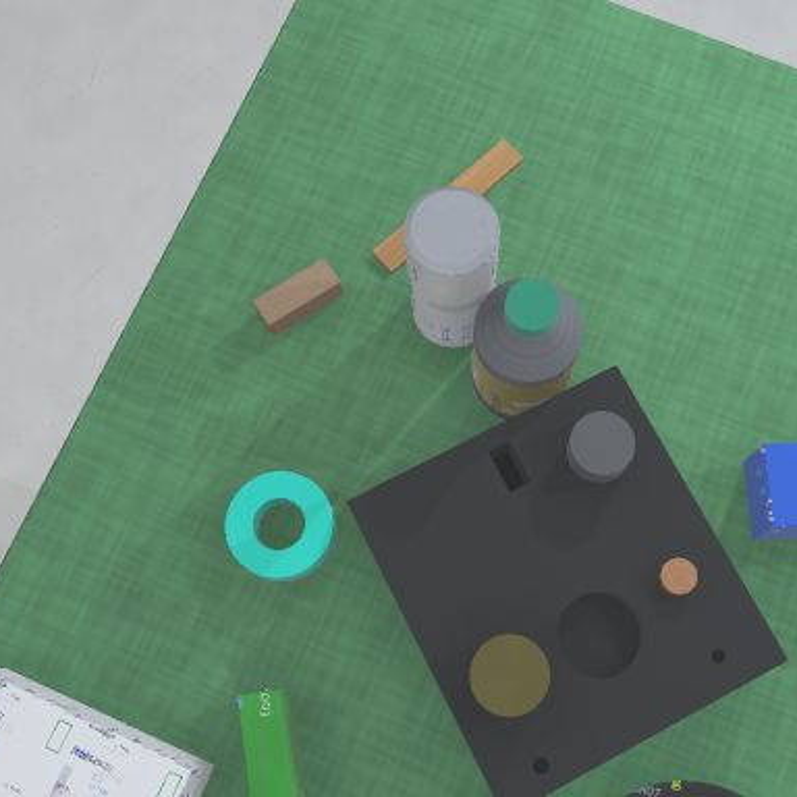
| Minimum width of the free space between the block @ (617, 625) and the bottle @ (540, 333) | 6 millimeters |
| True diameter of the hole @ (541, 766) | 9 millimeters |
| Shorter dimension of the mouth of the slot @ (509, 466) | 14 millimeters |
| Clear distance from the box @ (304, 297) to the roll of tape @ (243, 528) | 94 millimeters |
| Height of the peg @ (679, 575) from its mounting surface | 7 millimeters |
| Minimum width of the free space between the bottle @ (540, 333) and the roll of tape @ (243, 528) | 116 millimeters |
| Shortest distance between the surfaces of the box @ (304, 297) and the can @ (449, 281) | 47 millimeters |
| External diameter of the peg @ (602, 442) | 36 millimeters |
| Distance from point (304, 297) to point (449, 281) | 138 millimeters |
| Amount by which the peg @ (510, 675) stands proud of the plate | 26 millimeters |
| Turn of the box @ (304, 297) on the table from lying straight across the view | 33 degrees |
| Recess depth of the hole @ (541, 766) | 6 millimeters |
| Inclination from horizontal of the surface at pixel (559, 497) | 0 degrees |
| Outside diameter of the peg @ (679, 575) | 20 millimeters |
